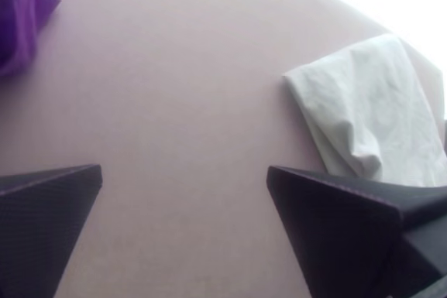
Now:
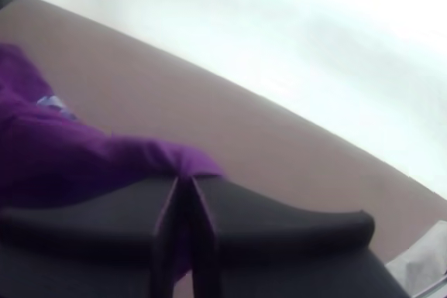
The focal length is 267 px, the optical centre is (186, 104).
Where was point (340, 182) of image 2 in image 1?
out of view
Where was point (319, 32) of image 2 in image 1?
out of view
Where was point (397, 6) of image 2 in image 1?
out of view
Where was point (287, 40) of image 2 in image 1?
out of view
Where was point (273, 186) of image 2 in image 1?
out of view
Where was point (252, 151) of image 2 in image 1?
out of view
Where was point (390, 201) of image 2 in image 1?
[331, 16]
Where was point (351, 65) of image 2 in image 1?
out of view
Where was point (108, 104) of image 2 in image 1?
out of view
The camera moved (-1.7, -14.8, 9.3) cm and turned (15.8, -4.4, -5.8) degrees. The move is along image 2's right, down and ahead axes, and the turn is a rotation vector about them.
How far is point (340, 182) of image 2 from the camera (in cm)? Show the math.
In image 1: out of view, so can't triangulate
Estimated depth ≈ 29.5 cm
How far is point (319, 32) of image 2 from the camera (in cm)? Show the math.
In image 1: out of view, so can't triangulate
Estimated depth ≈ 37.7 cm
